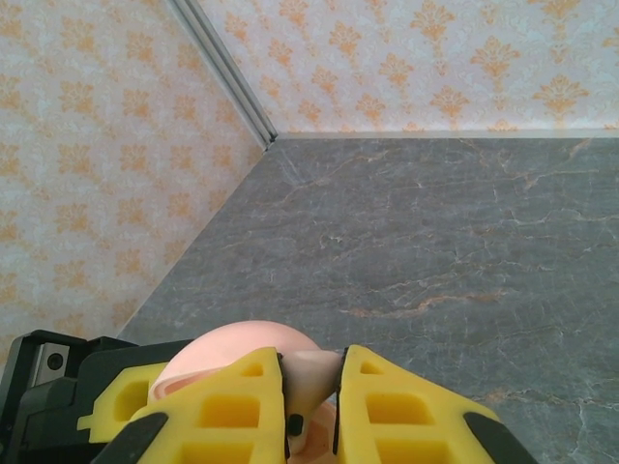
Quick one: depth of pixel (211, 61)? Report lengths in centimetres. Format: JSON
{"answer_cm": 74.5}

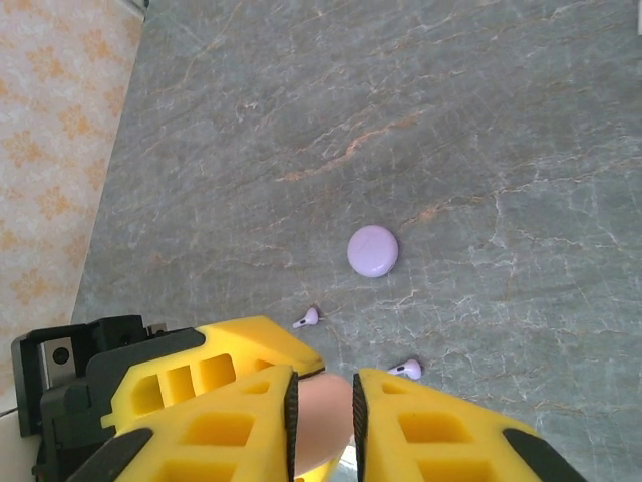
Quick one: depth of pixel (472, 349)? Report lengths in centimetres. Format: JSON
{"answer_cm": 32.4}

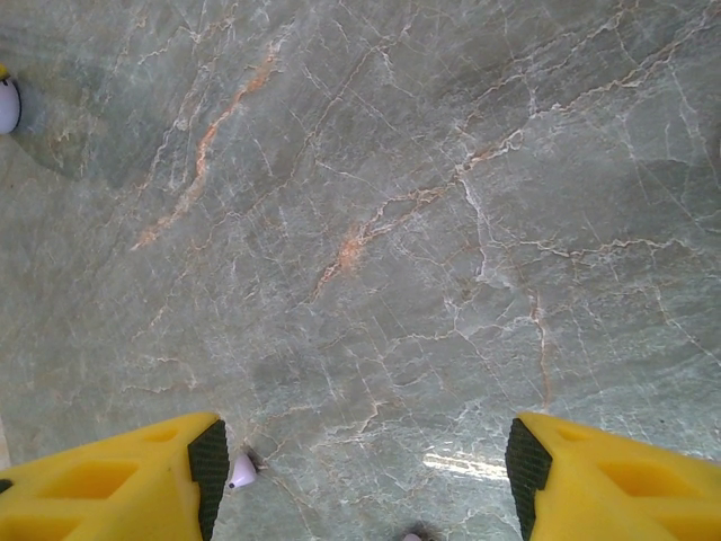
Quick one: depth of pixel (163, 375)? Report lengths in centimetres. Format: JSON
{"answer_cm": 30.3}

